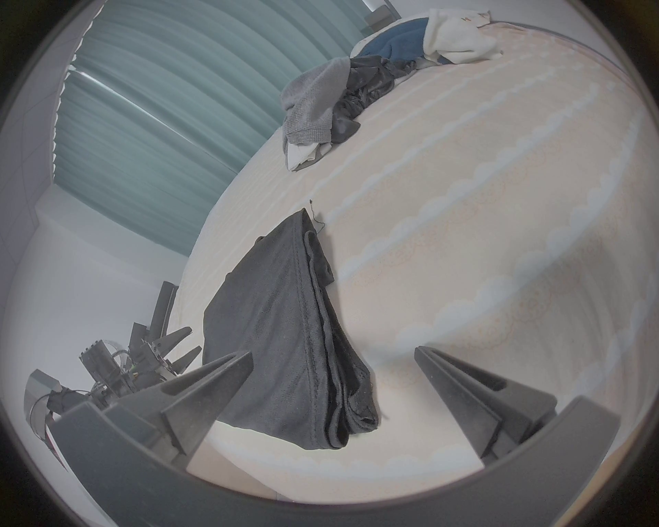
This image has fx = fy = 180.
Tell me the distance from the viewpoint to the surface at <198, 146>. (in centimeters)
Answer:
roughly 114.1 cm
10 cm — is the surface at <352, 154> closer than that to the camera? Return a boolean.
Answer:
false
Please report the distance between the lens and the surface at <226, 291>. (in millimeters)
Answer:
roughly 241 mm
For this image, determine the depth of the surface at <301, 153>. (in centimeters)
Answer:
roughly 28.8 cm
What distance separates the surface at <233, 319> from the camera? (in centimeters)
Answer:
roughly 21.0 cm
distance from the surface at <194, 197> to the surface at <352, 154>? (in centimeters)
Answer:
roughly 200.4 cm
